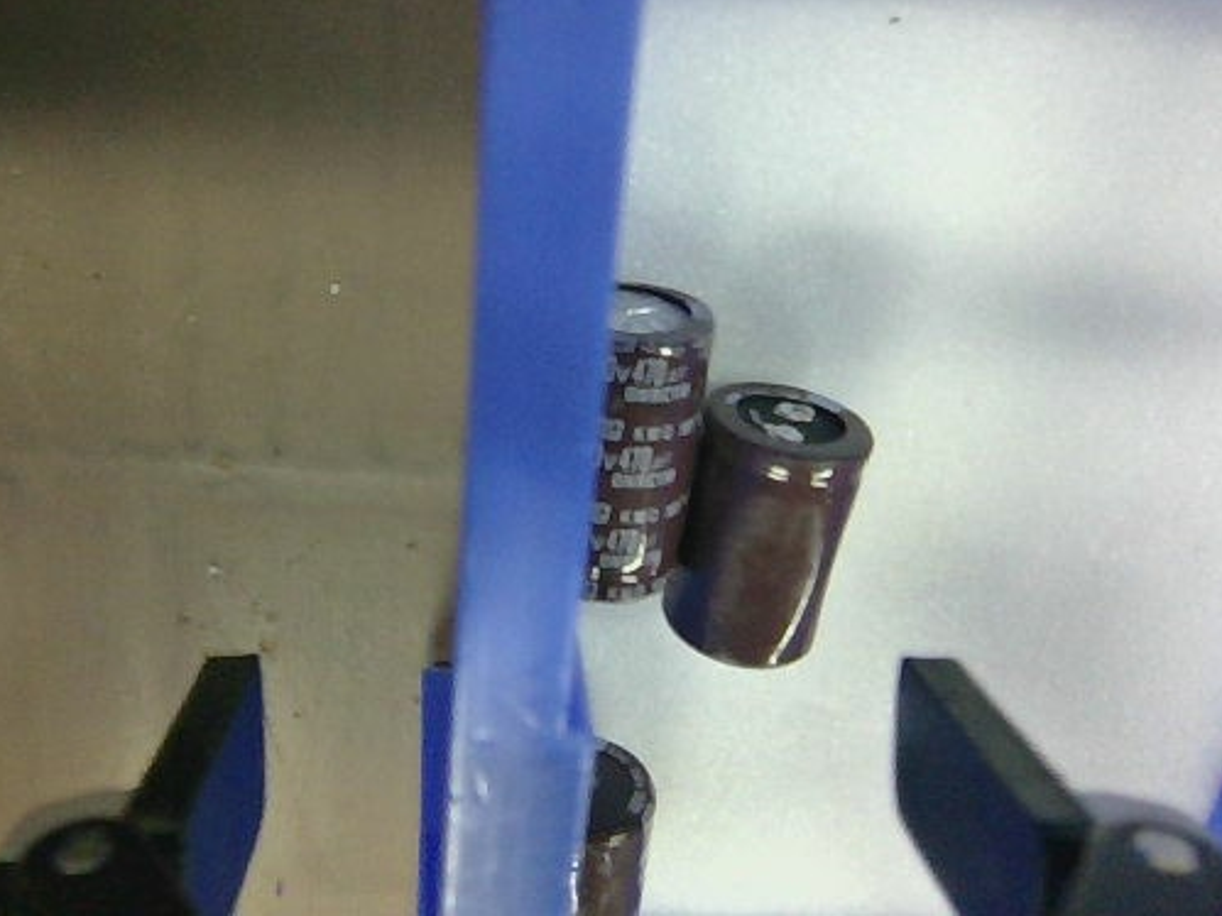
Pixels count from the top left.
In the real world, the longest dimension of one of the cylinders is about 5.7 centimetres.
Measured across, one of the cylinders comes to 2.9 centimetres.
The cylinders are at a depth of 21.8 centimetres.
